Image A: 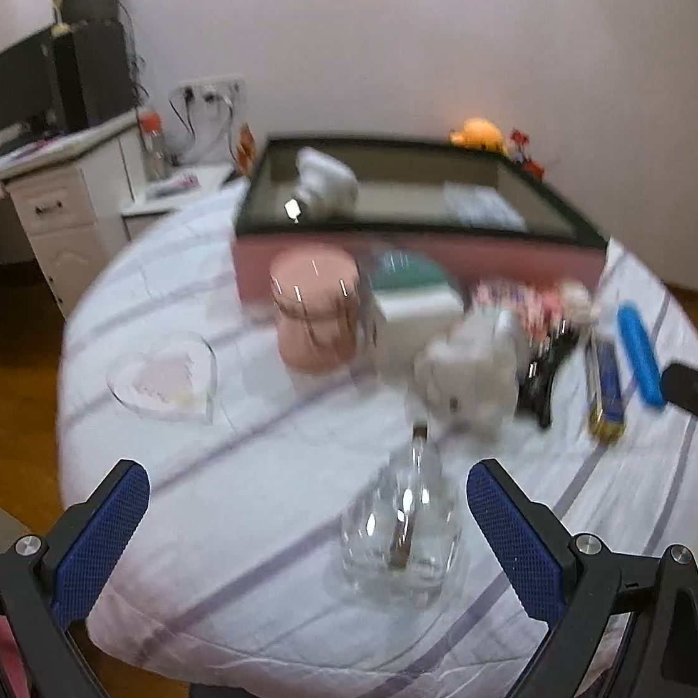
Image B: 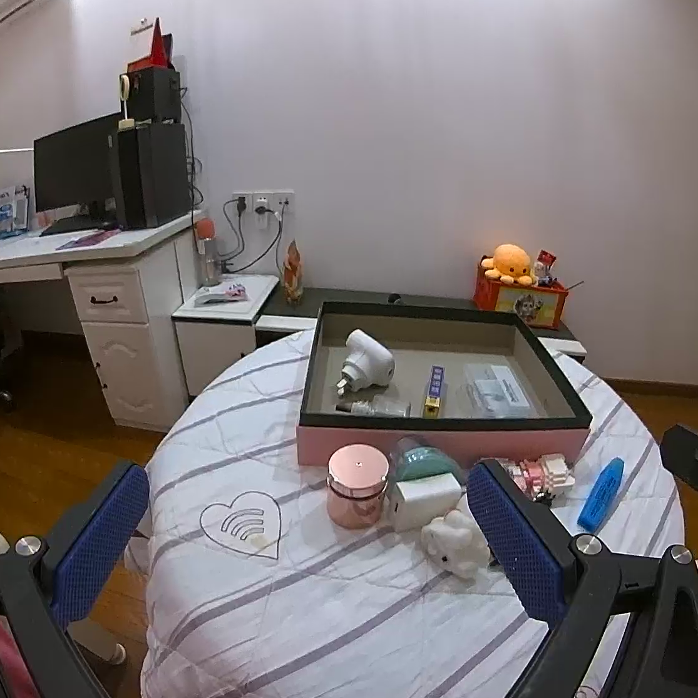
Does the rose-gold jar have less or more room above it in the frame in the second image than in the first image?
More.

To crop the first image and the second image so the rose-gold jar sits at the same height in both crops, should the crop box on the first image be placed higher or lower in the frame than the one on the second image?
Higher.

